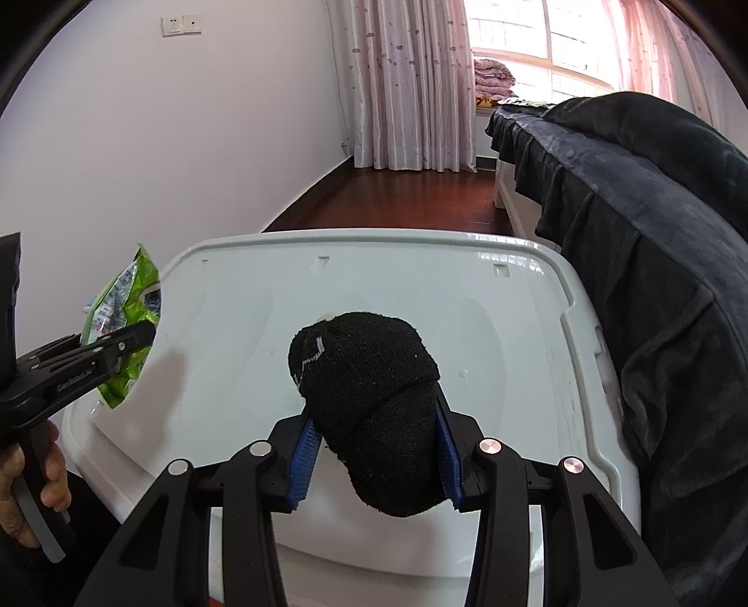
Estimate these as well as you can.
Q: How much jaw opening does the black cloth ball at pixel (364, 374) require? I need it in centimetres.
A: 4.2
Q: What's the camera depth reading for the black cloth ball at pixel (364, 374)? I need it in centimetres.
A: 8.9
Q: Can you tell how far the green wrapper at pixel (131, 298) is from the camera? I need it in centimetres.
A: 15.1
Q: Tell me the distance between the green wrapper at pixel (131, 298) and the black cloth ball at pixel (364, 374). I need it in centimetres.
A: 18.9
